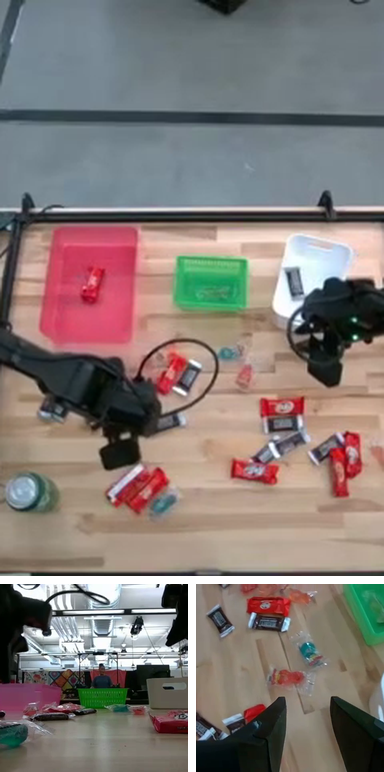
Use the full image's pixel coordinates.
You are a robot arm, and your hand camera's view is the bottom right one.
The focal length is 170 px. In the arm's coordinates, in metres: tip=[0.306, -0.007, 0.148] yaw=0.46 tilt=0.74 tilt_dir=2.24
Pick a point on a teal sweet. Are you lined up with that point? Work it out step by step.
Teal sweet: at (308, 650)
Where the gripper would land if lowered straight down: (323, 726)
Offset right in the image ~ -0.018 m
Offset up in the image ~ 0.122 m
Image right, in the arm's axes = (cos(yaw), sin(yaw)) = (cos(0.46), sin(0.46)) = (0.896, 0.444)
Image up, in the arm's axes = (-sin(yaw), cos(yaw)) = (-0.444, 0.896)
Move = offset right * image right + offset up * image up = -0.018 * (0.896, 0.444) + 0.122 * (-0.444, 0.896) = (-0.070, 0.101) m
Goal = tip + move = (0.306, -0.007) + (-0.070, 0.101) = (0.236, 0.094) m
Distance to move = sqrt((-0.070)**2 + 0.101**2) = 0.123 m
Lined up (within 0.02 m)? 0.123 >= 0.02, so no
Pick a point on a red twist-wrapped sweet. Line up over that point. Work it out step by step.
Red twist-wrapped sweet: at (286, 679)
Where the gripper would land if lowered straight down: (323, 726)
Offset right in the image ~ -0.054 m
Offset up in the image ~ 0.071 m
Image right, in the arm's axes = (cos(yaw), sin(yaw)) = (cos(0.46), sin(0.46)) = (0.896, 0.444)
Image up, in the arm's axes = (-sin(yaw), cos(yaw)) = (-0.444, 0.896)
Move = offset right * image right + offset up * image up = -0.054 * (0.896, 0.444) + 0.071 * (-0.444, 0.896) = (-0.080, 0.040) m
Goal = tip + move = (0.306, -0.007) + (-0.080, 0.040) = (0.226, 0.033) m
Distance to move = sqrt((-0.080)**2 + 0.040**2) = 0.089 m
Lined up to begin with (within 0.02 m)? 0.089 >= 0.02, so no
